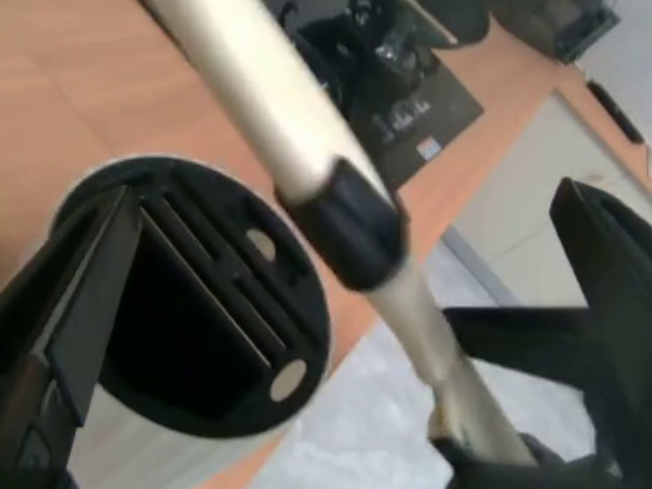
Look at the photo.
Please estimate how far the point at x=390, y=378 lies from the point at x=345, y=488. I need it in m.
0.40 metres or so.
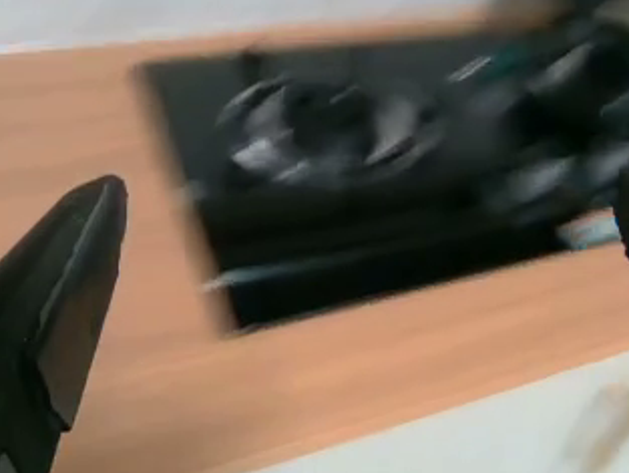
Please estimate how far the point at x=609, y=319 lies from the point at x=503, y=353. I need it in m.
0.10 metres or so.
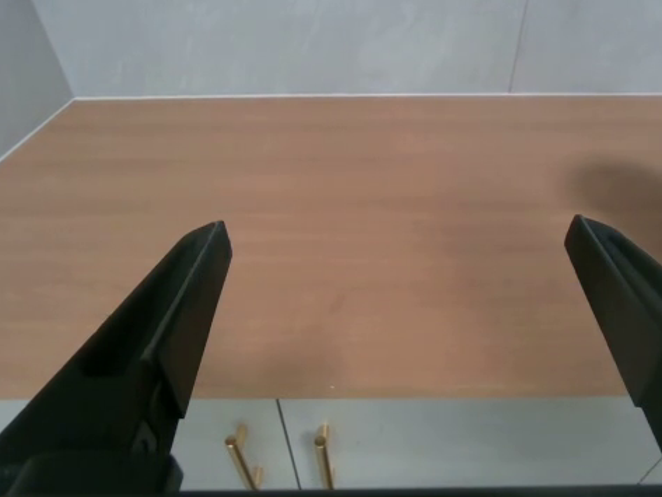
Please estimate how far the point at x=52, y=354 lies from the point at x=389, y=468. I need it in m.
0.31 metres or so.
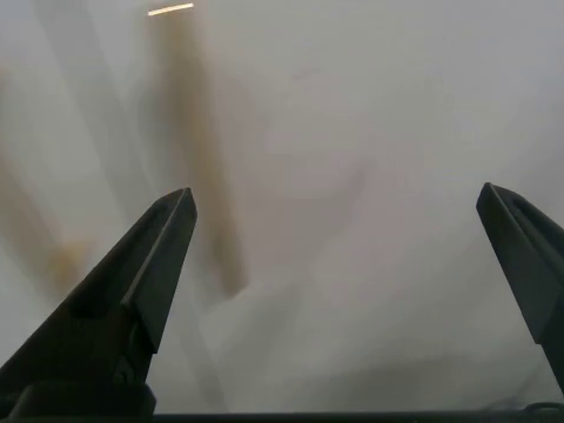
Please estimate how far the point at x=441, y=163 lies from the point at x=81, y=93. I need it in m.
0.16 metres or so.
